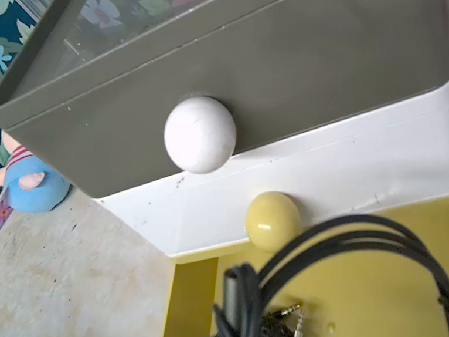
[request] I'm curious how wide the knob near (200, 130) is. (in cm) Reply in plain English.
[reply] For the knob near (200, 130), the width is 2.7 centimetres.
[request] Depth estimate for the knob near (200, 130), please. (in cm) Reply in plain English.
[reply] Looking through the camera, the knob near (200, 130) is about 14.8 centimetres away.
